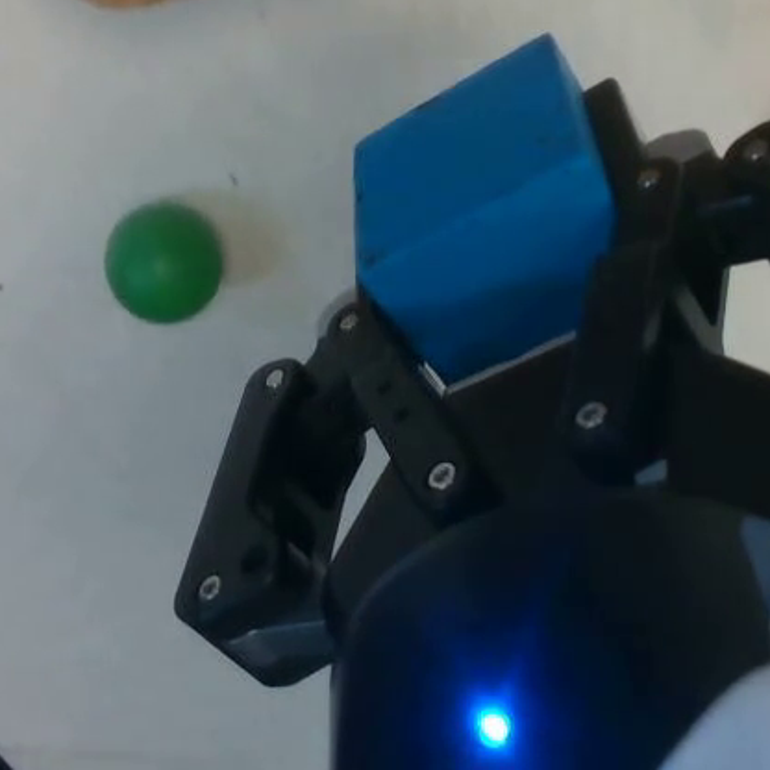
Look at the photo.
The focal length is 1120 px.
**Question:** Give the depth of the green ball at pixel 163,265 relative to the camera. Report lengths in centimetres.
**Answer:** Approximately 40.3 cm

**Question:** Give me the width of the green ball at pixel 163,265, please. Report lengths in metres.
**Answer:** Approximately 0.042 m

